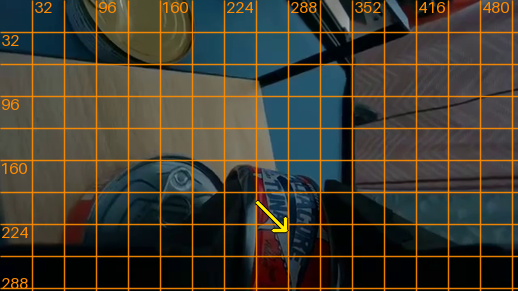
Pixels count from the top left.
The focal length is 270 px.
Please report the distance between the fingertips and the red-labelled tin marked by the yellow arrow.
2.6 centimetres.

